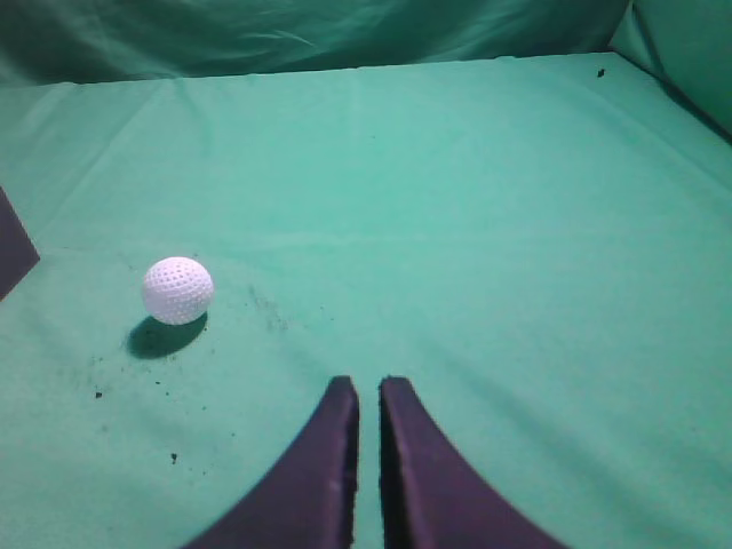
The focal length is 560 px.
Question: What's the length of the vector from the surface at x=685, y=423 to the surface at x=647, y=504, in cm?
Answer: Roughly 5.1 centimeters

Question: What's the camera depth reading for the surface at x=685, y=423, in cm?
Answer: Roughly 26.3 centimeters

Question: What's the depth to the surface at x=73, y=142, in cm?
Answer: Roughly 51.6 centimeters

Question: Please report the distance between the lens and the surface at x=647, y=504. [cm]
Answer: Roughly 23.2 centimeters

